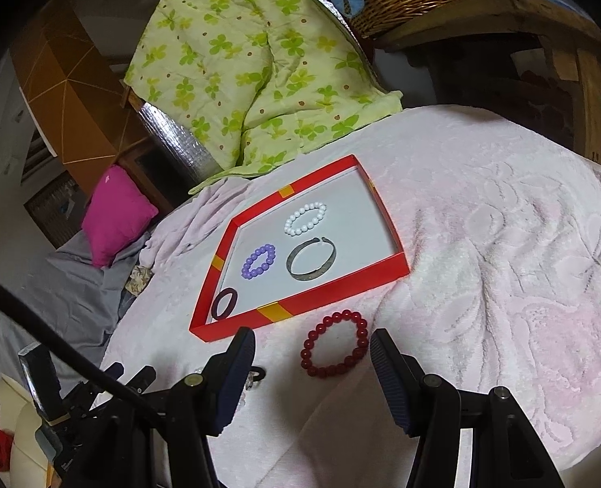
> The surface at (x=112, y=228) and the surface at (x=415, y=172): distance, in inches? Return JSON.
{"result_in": 40.7}
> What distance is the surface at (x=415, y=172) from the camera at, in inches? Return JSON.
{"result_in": 13.1}
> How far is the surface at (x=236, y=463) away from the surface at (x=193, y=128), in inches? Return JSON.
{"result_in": 44.6}
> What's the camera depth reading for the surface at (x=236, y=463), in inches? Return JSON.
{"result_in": 6.2}
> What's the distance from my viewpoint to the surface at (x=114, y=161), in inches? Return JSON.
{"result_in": 33.1}
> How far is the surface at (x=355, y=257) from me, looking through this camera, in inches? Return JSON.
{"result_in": 10.3}
